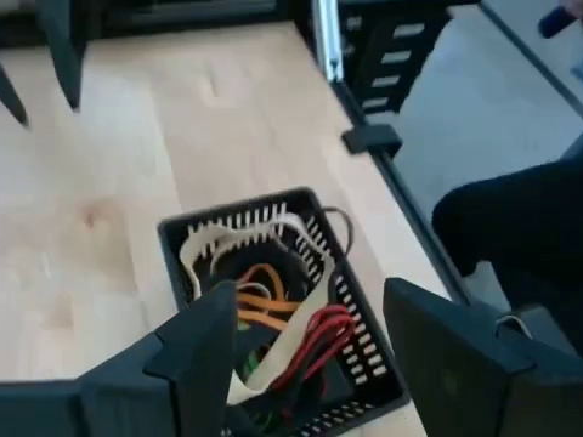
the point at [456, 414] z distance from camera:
74 mm
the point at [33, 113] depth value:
348 mm
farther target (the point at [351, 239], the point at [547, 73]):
the point at [547, 73]
